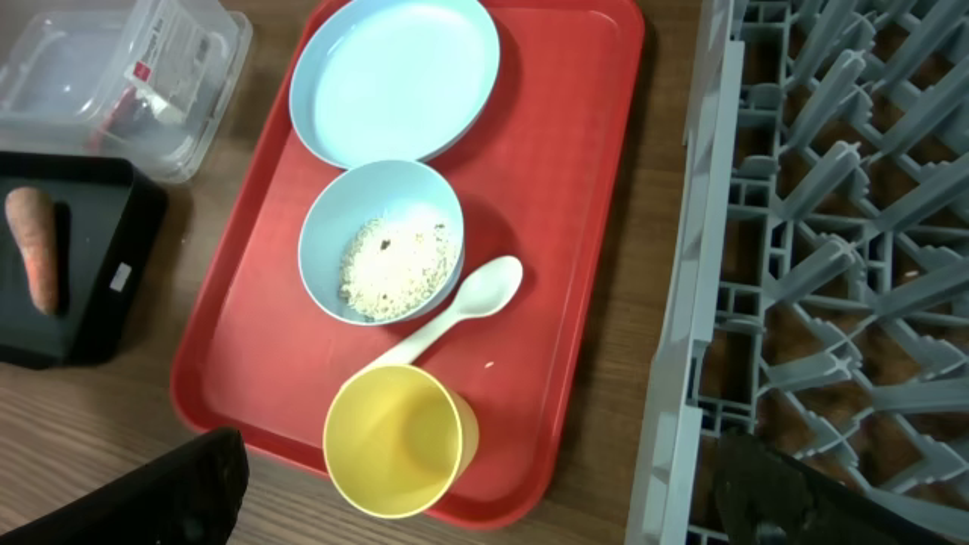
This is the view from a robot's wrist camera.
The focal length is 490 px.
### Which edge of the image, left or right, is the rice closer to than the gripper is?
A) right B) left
B)

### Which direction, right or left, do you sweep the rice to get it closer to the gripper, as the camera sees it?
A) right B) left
A)

